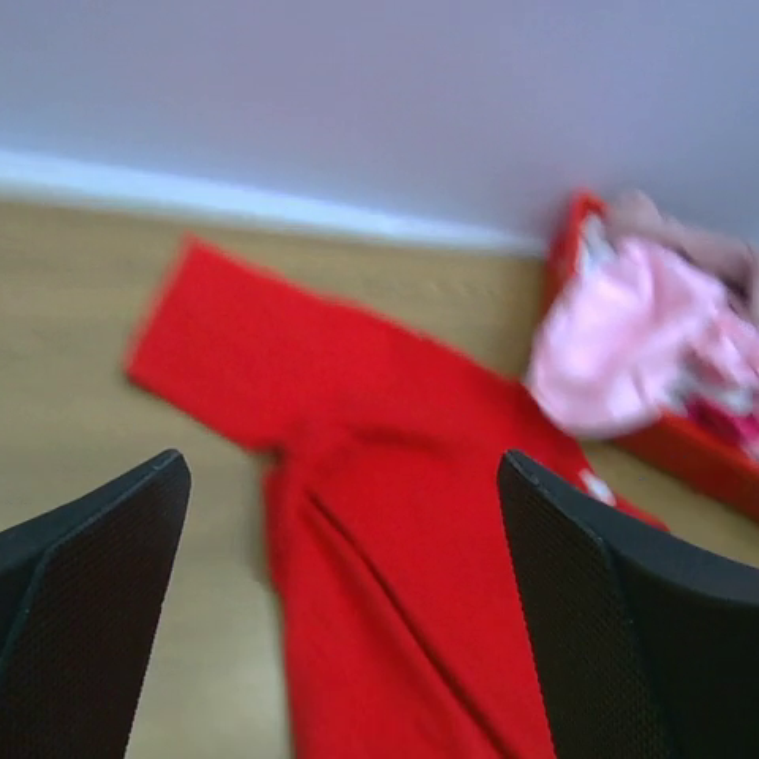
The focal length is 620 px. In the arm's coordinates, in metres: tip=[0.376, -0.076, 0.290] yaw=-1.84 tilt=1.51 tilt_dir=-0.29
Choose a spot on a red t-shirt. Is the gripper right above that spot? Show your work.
Red t-shirt: pixel (386, 430)
Spot straight below the gripper: (159, 680)
Offset right in the image ≈ 0.142 m
Offset up in the image ≈ 0.199 m
Image right, in the arm's axes = (cos(yaw), sin(yaw)) = (cos(-1.84), sin(-1.84)) = (-0.266, -0.964)
Image up, in the arm's axes = (-sin(yaw), cos(yaw)) = (0.964, -0.266)
Move = offset right × image right + offset up × image up = 0.142 × (-0.266, -0.964) + 0.199 × (0.964, -0.266) = (0.154, -0.190) m
New position = tip + move = (0.376, -0.076) + (0.154, -0.190) = (0.530, -0.266) m
Distance to move = √(0.154² + (-0.190)²) = 0.245 m
Lined up (within 0.02 m)? 0.245 ≥ 0.02, so no
